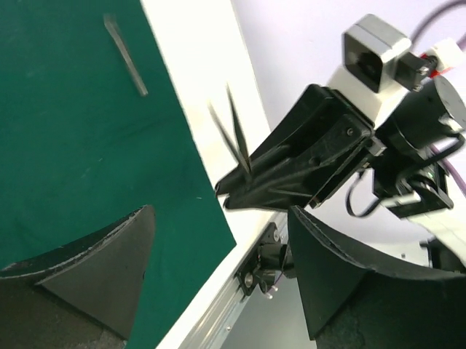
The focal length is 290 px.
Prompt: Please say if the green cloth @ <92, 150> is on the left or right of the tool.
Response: Left

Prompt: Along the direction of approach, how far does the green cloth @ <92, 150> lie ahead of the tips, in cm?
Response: 18 cm

